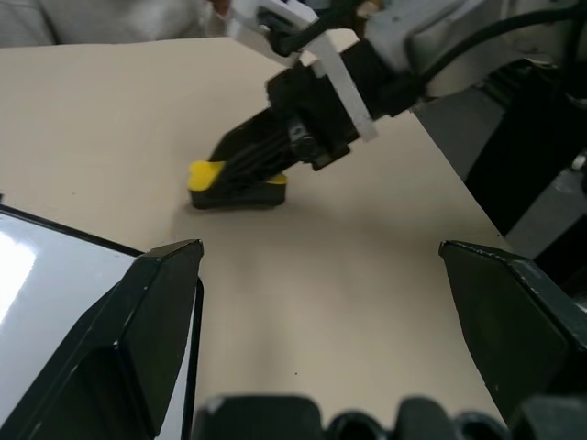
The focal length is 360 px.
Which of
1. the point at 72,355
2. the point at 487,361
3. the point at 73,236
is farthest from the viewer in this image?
the point at 73,236

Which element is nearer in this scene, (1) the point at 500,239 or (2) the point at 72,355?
(2) the point at 72,355

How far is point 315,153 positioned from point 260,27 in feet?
0.262

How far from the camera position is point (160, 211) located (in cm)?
27.4

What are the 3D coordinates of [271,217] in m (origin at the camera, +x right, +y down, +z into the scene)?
(-0.017, -0.003, 0.282)

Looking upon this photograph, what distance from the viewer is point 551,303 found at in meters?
0.065

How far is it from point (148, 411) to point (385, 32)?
0.730ft

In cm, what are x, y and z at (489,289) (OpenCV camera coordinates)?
(4.3, 1.5, 7.9)

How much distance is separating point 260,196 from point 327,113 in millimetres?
85

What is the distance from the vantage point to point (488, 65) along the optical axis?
20.7 centimetres

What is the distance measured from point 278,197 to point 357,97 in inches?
3.91

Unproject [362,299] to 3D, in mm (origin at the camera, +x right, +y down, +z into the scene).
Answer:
(46, 52, 242)

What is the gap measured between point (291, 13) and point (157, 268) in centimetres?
18.4

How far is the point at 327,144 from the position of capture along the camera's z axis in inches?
9.34

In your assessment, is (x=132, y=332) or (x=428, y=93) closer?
(x=132, y=332)

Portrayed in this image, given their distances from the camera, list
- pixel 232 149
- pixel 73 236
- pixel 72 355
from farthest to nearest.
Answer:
pixel 232 149, pixel 73 236, pixel 72 355

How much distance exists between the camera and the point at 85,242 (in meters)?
0.177

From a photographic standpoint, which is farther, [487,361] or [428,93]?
[428,93]

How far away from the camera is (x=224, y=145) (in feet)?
0.875

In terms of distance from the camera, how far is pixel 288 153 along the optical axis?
0.810 ft

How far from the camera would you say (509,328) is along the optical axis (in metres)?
0.072

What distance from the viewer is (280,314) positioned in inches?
9.04

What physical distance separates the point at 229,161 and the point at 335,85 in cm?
9.0
